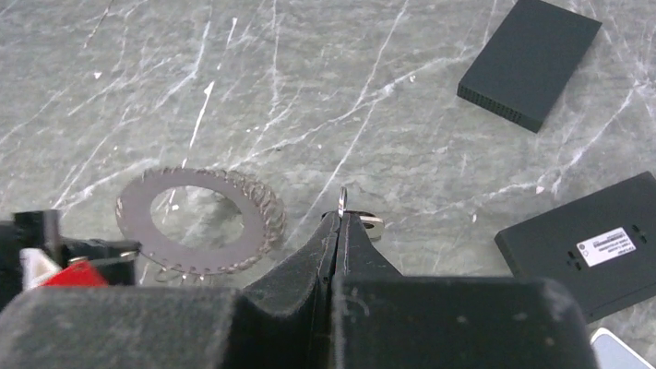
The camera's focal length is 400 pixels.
> Which lies at the greater depth: the black block or the white label?
The black block.
> What would you say the width of the black block is in centimetres?
Around 10.0 centimetres.
> Distance of the black block at x=530, y=61 relative to the white label at x=611, y=244 in centimetres?
Around 21.5 centimetres.
